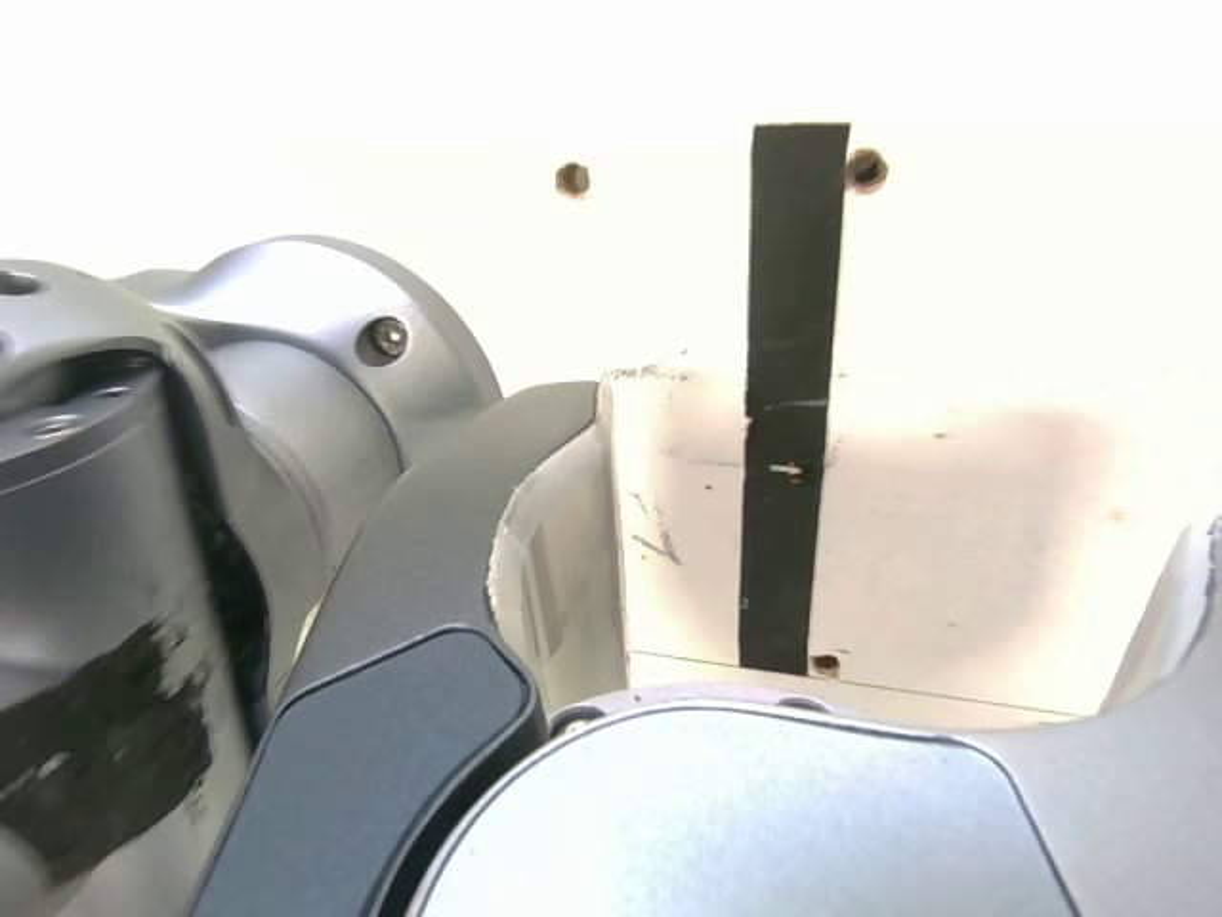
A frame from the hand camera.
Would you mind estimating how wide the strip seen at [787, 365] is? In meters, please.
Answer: 0.020
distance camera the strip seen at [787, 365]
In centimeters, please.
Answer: 17.8
